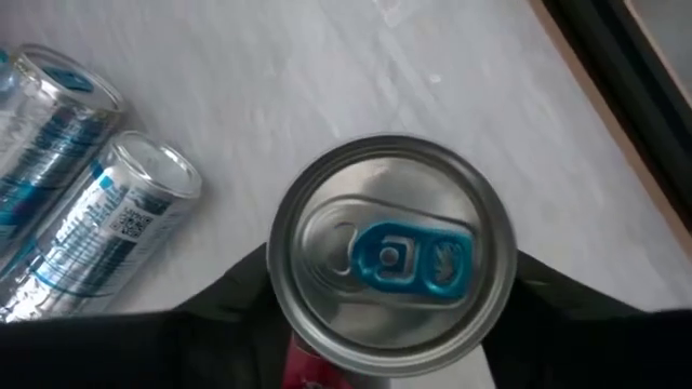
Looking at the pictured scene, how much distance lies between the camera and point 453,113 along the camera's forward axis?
204mm

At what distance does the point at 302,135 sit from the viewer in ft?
0.699

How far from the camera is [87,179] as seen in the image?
0.572ft

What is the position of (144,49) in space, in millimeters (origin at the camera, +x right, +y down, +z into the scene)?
(-127, -92, 220)

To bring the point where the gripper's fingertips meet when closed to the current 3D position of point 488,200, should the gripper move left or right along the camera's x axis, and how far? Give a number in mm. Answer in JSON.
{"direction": "right", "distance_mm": 22}

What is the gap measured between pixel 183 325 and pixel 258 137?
18.0cm

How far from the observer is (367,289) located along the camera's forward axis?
8.0 centimetres

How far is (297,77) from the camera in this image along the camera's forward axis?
21.1cm

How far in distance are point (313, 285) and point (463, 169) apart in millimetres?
44

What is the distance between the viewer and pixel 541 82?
0.198m

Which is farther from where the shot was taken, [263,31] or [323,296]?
[263,31]

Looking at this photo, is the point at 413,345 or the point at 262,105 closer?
the point at 413,345

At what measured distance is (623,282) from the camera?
0.200m

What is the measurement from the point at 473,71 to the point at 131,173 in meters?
0.190

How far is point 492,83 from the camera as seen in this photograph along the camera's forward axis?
201 millimetres

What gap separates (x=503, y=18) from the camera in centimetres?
19.8

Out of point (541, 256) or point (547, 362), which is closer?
point (547, 362)

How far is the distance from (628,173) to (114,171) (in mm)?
274

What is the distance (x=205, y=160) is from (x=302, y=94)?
73 millimetres

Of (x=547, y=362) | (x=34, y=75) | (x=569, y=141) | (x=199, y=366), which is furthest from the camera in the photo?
(x=569, y=141)

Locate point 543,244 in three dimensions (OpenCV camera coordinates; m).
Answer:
(0.115, 0.029, 0.203)

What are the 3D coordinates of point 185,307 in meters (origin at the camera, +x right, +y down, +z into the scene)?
(-0.029, 0.021, 0.064)

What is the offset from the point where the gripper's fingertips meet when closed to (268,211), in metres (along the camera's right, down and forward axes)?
(-0.058, -0.008, 0.109)

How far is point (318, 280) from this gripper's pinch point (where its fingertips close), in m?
0.033

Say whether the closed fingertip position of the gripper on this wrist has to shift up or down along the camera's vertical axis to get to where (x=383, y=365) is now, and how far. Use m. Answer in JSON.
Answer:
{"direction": "down", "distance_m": 0.019}

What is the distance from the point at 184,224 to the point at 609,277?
258mm

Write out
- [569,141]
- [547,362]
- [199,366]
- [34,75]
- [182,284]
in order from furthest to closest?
[182,284] > [569,141] > [34,75] > [547,362] > [199,366]
